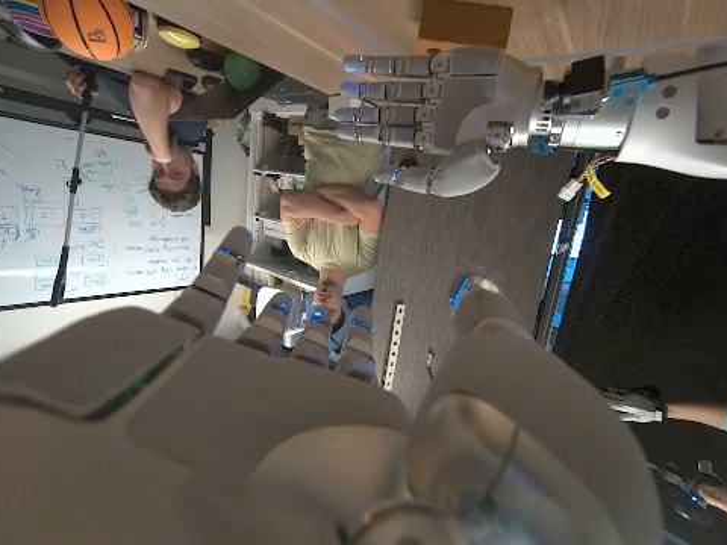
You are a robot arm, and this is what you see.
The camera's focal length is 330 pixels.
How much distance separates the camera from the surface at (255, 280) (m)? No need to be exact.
The surface at (255, 280) sits about 2.58 meters away.
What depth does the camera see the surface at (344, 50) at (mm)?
About 543 millimeters from the camera.
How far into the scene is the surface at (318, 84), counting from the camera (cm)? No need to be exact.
It's roughly 72 centimeters from the lens.
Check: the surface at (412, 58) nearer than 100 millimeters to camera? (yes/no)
No.
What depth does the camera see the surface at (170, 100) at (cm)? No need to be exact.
115 centimeters, roughly.
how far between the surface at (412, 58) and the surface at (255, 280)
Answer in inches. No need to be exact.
Looks like 96 inches.
